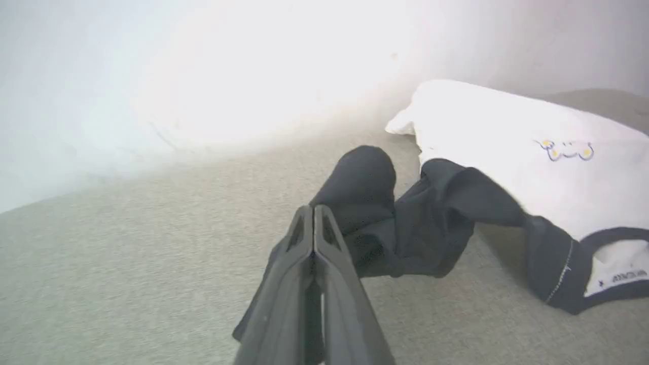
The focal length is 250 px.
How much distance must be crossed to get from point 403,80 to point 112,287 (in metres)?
0.476

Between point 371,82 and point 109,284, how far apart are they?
42.8 cm

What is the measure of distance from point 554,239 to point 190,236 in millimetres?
305

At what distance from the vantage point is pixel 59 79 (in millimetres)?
300

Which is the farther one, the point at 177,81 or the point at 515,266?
the point at 177,81

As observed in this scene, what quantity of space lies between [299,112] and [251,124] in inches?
3.37

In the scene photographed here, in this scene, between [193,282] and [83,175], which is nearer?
[193,282]

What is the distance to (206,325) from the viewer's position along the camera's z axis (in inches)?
7.30

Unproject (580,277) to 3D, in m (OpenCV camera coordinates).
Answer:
(0.180, 0.070, 0.163)

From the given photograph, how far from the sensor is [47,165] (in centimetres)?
38.1

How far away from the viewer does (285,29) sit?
32.9 cm

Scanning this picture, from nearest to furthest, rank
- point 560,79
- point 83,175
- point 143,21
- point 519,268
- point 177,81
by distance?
point 519,268, point 143,21, point 177,81, point 83,175, point 560,79

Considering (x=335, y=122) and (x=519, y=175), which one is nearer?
(x=519, y=175)

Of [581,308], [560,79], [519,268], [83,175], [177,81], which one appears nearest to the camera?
[581,308]

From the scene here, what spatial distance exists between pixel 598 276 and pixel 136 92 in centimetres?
52.4

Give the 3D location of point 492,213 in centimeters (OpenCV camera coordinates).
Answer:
(11.0, 2.4, 16.0)

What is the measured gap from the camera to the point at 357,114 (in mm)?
466

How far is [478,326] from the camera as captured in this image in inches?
6.94

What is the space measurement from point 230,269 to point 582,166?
1.107 feet

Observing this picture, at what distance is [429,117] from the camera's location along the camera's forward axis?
28.4 centimetres

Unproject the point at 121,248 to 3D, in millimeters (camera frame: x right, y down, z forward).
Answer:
(-199, 71, 240)

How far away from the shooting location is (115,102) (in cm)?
34.1

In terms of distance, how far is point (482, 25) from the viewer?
388 mm
